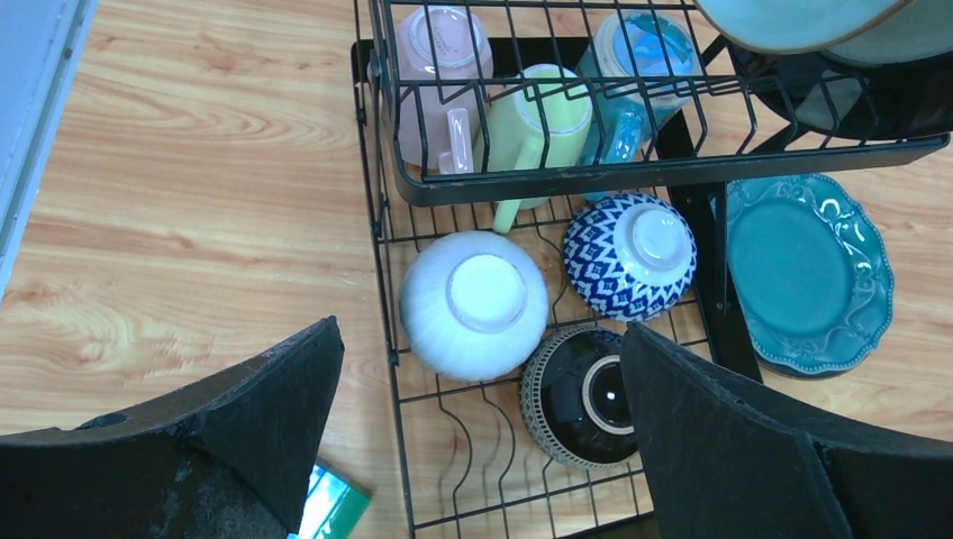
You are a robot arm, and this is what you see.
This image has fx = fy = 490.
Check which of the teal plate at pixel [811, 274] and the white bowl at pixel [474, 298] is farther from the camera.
the teal plate
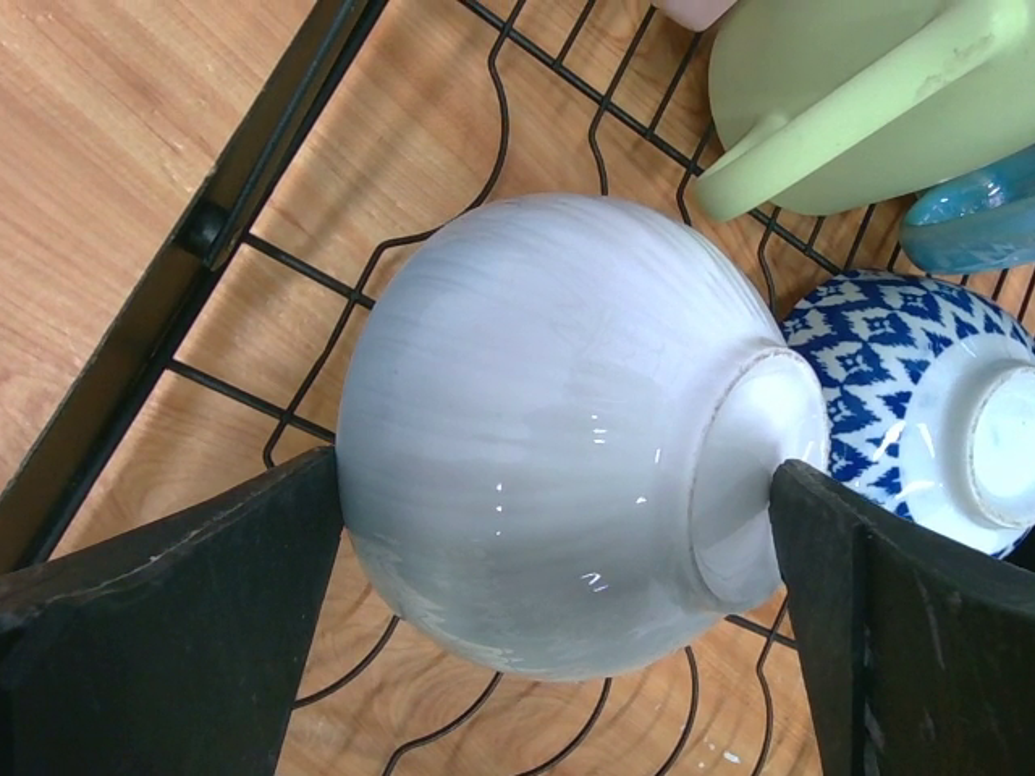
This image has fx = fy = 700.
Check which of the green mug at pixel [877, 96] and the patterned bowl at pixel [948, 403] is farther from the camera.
the patterned bowl
